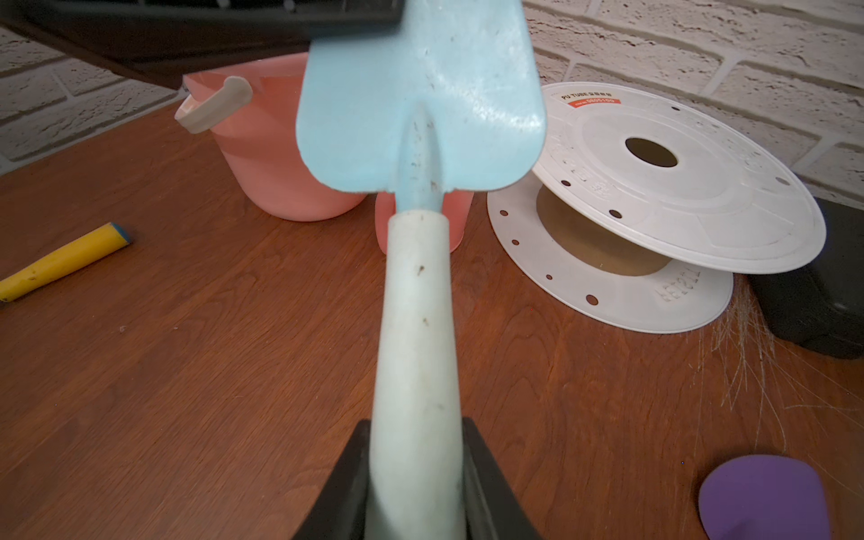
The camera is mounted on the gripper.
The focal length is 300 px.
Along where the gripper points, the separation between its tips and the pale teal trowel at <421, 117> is 0.049 meters.
